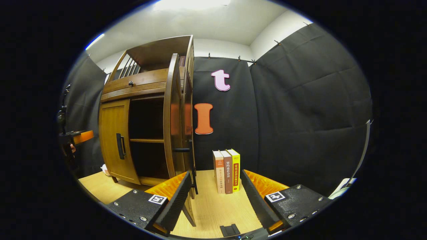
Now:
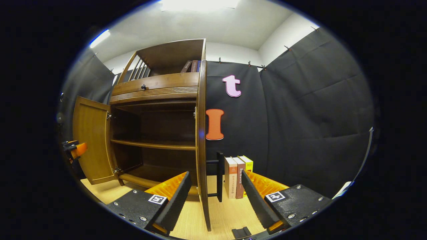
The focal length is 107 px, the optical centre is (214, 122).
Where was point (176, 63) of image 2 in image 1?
[164, 60]
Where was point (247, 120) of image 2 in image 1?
[236, 114]
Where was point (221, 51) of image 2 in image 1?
[212, 47]
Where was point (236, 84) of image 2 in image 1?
[225, 79]
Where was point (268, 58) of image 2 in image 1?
[259, 53]
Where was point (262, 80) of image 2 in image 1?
[251, 74]
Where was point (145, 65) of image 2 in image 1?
[135, 63]
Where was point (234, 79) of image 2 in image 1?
[223, 73]
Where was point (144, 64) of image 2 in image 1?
[134, 62]
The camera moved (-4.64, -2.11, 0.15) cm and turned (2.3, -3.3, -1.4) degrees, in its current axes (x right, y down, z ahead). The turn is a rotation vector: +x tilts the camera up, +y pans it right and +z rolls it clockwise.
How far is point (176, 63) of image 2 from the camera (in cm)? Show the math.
Same point in image 1: (164, 60)
Lens distortion: too large to triangulate
Depth ≈ 85.8 cm
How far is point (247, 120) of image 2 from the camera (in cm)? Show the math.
Same point in image 1: (236, 114)
Lens distortion: small
With the camera's turn undone = (236, 114) rotated by (-2.3, 3.3, 1.4) degrees = (243, 119)
Shift in x = 243 − 247 = -4 px, too small to triangulate
Depth ≈ 102.4 cm
